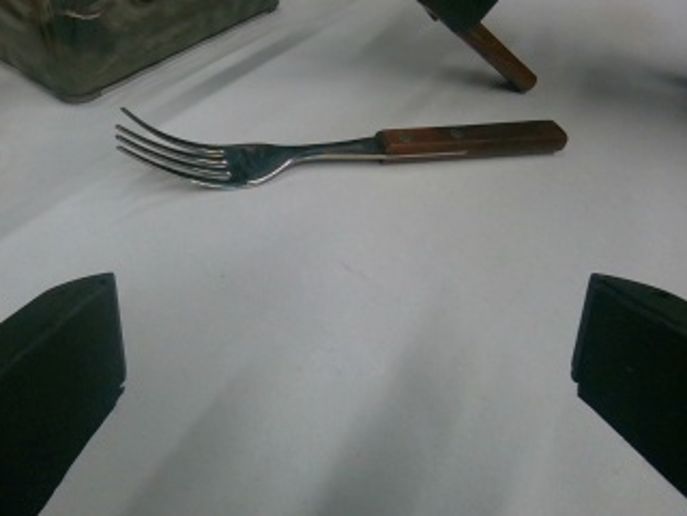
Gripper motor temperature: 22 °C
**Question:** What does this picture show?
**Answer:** A fork with a wooden handle lies on a white surface in front of two dark gripper fingers, with parts of other objects visible along the top edge.

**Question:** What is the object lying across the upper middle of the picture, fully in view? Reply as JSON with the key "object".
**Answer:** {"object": "fork"}

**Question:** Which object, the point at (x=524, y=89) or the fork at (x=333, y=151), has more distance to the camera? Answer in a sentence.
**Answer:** Of the point at (x=524, y=89) and the fork at (x=333, y=151), the one sitting further away is the point at (x=524, y=89).

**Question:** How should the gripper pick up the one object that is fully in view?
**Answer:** Close the fingers across its wooden handle and keep clear of the pointed tines.

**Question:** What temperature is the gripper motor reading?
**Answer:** The gripper motor is reading 22 °C.

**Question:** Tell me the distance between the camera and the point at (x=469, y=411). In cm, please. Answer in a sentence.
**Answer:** From where the picture was taken, the point at (x=469, y=411) is about 14.1 centimetres away.

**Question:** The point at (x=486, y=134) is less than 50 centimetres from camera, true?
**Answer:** Yes.

